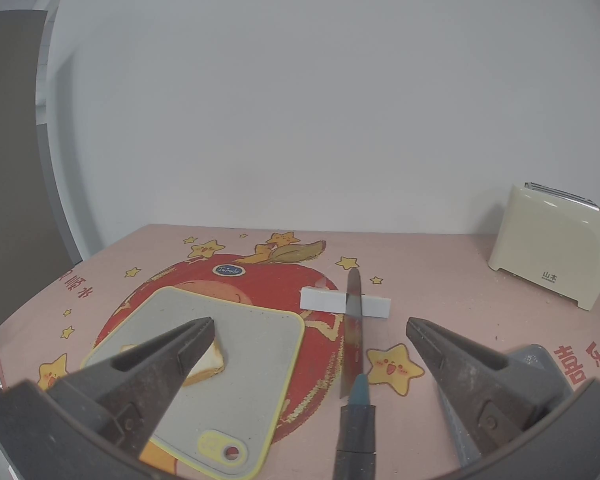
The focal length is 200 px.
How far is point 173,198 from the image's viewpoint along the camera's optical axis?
53.8 centimetres

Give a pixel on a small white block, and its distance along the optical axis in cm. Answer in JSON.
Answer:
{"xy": [322, 302], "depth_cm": 26.2}

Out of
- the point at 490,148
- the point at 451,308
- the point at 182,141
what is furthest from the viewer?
the point at 182,141

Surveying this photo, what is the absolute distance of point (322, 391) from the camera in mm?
173

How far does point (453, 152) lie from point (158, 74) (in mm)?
760

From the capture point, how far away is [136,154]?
50.2cm

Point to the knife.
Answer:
[351,312]

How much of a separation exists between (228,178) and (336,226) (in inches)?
11.32

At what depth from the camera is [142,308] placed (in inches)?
10.69

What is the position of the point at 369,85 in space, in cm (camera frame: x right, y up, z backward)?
(13.7, 30.5, -32.7)

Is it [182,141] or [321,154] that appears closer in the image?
[321,154]

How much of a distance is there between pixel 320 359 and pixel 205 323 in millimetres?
158

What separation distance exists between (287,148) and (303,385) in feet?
1.37

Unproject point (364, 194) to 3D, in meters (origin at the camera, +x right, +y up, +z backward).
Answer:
(0.141, 0.099, -0.430)

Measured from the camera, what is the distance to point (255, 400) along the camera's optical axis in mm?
166

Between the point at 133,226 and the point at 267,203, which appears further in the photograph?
the point at 133,226

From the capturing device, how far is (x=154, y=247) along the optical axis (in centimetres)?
45.6

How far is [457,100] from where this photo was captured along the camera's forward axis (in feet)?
0.97

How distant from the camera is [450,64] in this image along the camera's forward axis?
26.3cm
